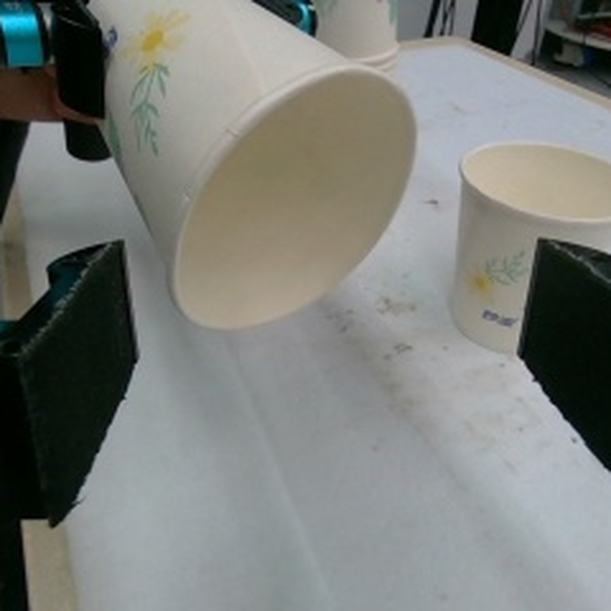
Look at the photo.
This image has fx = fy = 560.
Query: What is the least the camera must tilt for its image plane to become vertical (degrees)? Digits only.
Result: 41
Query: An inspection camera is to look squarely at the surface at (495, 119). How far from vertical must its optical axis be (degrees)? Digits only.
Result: 0
